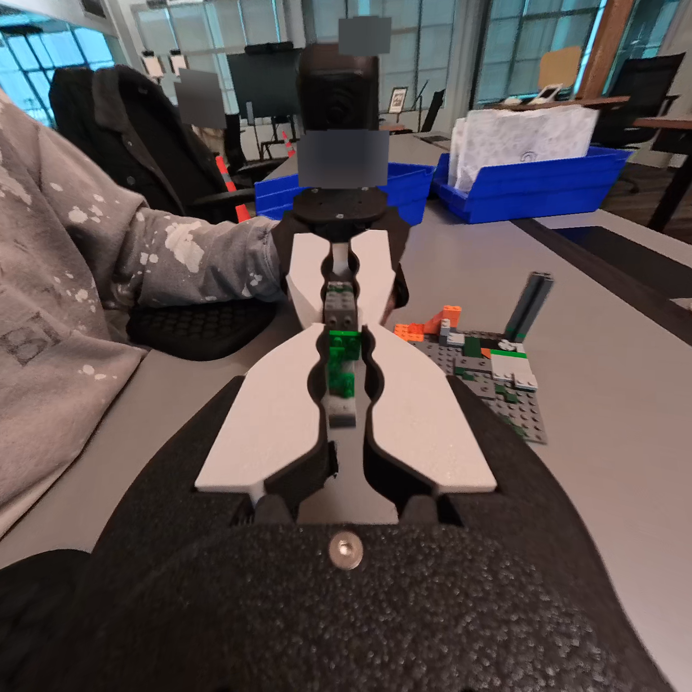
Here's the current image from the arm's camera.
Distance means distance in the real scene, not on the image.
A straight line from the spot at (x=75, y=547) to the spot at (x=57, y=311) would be 18.2 centimetres long.
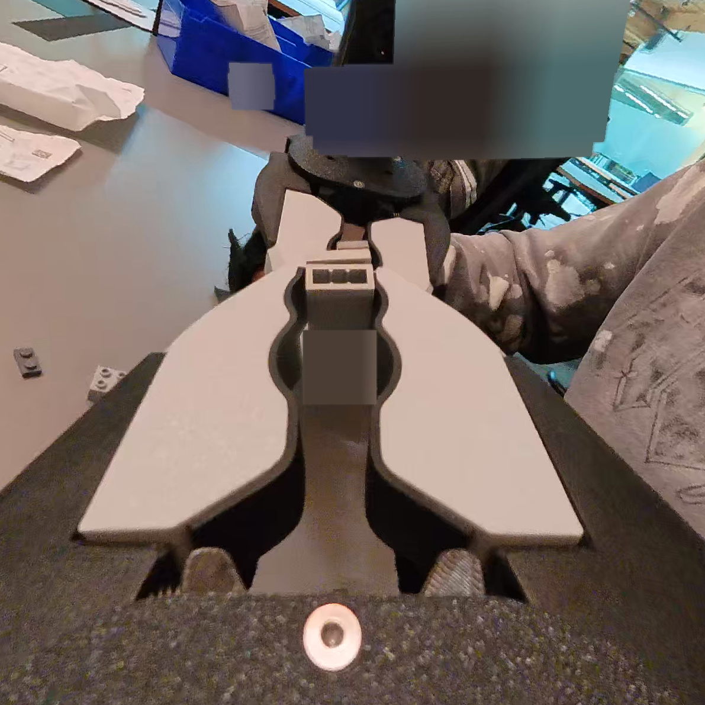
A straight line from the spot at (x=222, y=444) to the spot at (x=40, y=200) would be 34.4 centimetres long.
